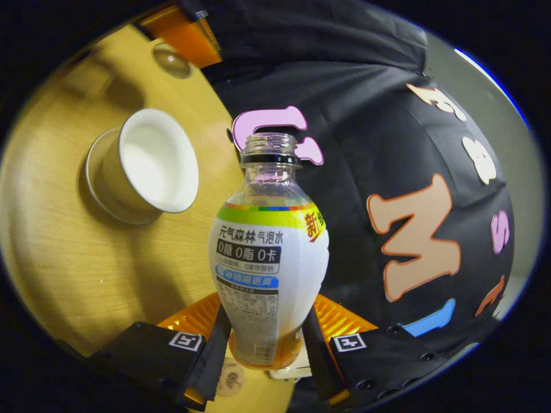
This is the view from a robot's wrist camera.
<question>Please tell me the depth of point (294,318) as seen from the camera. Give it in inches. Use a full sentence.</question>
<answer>The camera sees point (294,318) at a depth of 3.1 in.</answer>
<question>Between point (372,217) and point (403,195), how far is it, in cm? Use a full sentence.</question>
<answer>Point (372,217) lies at a distance from point (403,195) of about 14.2 cm.</answer>
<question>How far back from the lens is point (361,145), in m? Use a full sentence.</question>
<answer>Point (361,145) is at a depth of 0.580 m.</answer>
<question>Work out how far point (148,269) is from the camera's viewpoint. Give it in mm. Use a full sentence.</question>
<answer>Measured from the camera, point (148,269) is 145 mm away.</answer>
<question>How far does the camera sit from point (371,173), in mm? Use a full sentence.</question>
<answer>The distance from the camera to point (371,173) is 543 mm.</answer>
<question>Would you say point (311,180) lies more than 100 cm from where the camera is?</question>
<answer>no</answer>
